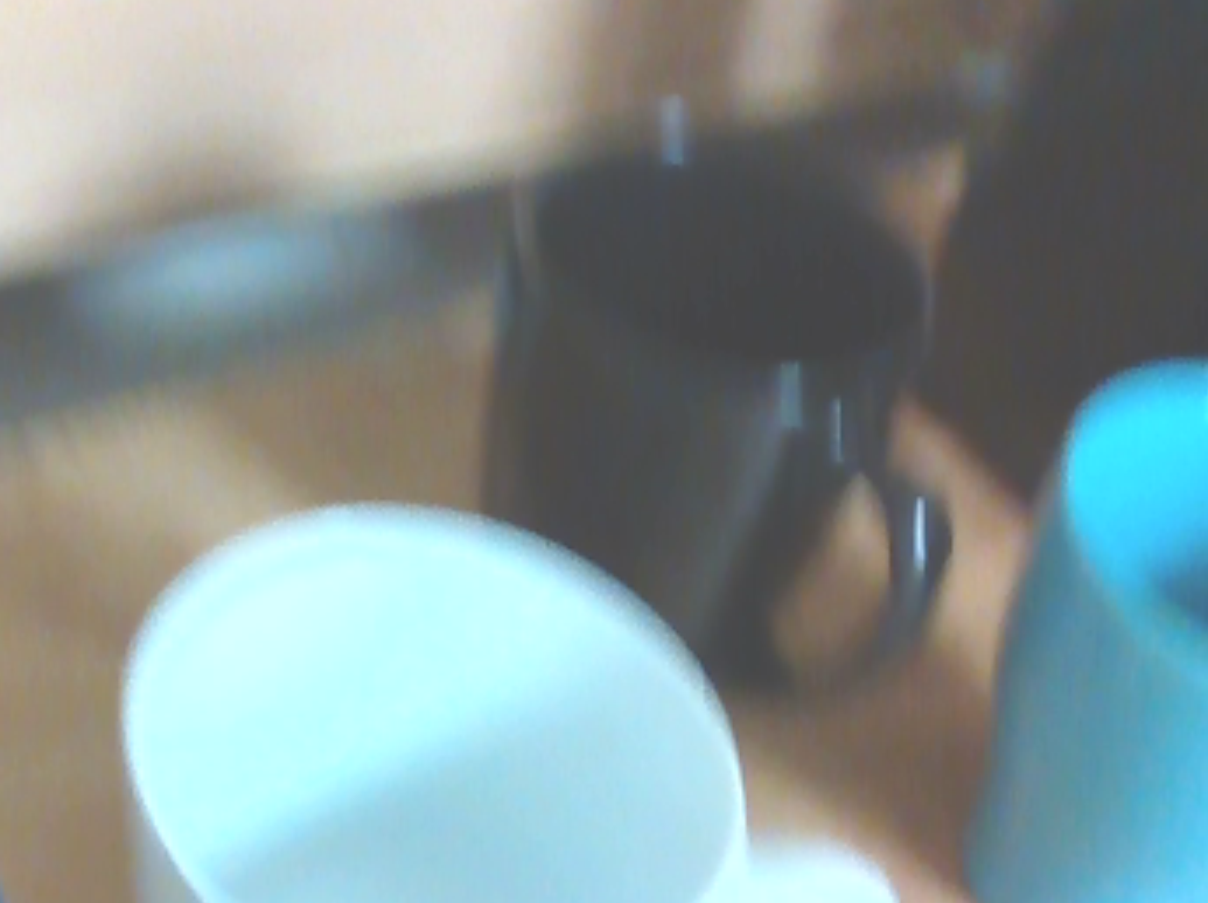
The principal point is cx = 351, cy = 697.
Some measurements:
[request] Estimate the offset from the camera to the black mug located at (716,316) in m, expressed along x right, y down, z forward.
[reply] (0.079, -0.082, 0.459)
